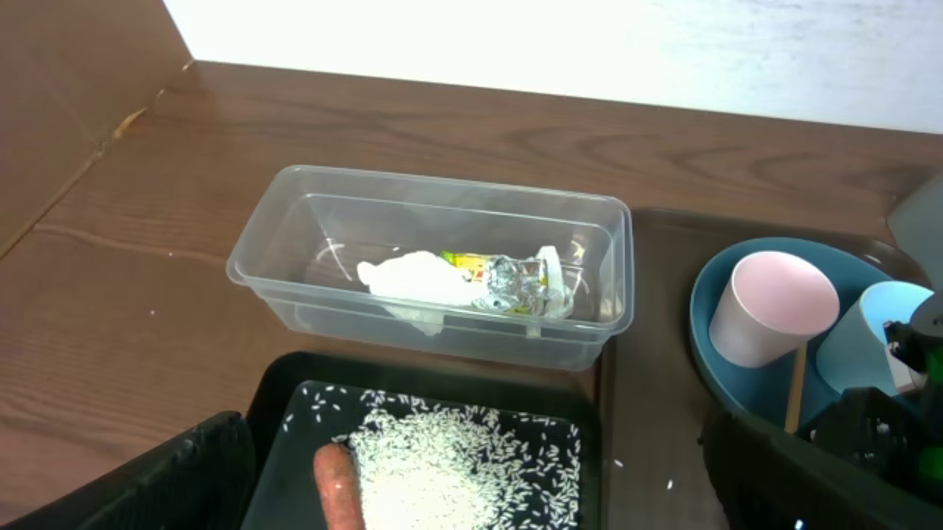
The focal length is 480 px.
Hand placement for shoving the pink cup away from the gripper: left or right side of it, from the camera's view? Left.
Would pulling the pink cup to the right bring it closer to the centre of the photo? No.
